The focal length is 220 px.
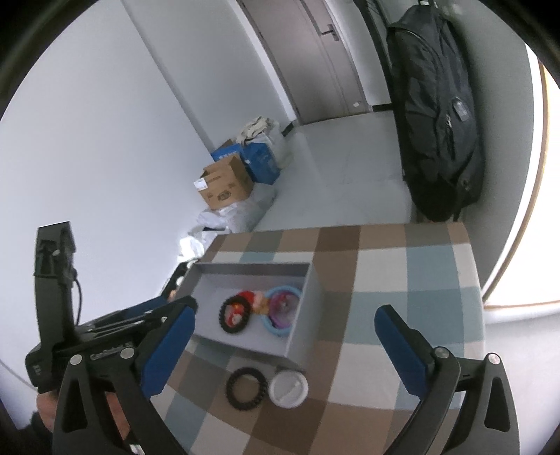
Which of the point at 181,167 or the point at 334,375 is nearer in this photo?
the point at 334,375

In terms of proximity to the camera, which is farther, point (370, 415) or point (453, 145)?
point (453, 145)

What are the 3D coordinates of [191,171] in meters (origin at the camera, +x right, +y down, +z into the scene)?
(-0.565, -0.432, 1.163)

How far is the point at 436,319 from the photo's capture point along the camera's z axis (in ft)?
0.55

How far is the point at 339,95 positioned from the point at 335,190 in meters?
1.54

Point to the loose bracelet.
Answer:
(246, 386)

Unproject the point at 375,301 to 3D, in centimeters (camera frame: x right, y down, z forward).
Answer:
(9.7, 6.3, 21.6)

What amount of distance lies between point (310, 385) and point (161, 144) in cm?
127.1

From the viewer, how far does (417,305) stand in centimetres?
18.9

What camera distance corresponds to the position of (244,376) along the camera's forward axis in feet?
0.68

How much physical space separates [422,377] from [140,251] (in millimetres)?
1162

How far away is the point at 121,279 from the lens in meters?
0.81

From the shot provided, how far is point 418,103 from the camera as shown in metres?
0.25

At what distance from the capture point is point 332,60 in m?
1.59

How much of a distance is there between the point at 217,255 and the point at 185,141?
1.07 metres

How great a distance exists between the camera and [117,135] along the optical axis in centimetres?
72.6

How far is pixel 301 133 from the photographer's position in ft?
6.84

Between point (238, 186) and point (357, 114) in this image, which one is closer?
point (238, 186)
